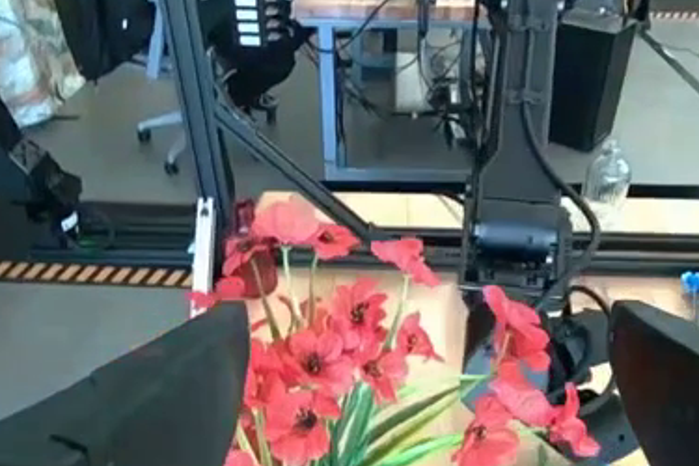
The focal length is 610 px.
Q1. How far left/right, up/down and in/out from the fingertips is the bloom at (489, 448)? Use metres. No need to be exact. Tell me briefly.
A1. Looks like 0.04 m right, 0.12 m down and 0.11 m forward.

